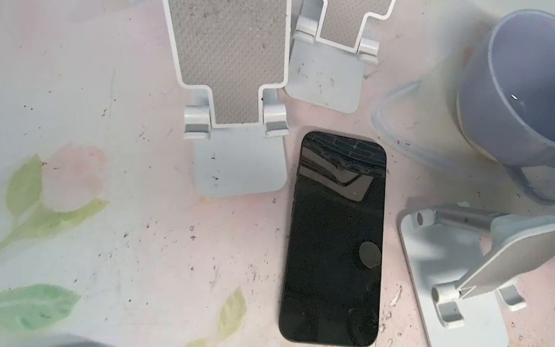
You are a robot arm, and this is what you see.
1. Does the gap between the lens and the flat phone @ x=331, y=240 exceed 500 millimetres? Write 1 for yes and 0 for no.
0
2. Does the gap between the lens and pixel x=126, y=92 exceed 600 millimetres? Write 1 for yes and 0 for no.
0
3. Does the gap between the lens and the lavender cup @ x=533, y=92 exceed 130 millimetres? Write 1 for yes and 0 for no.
1
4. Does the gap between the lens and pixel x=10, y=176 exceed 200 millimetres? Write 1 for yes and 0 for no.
1
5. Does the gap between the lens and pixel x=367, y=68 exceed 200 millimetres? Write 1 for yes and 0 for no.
1
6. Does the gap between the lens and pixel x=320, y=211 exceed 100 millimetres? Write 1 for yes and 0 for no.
1
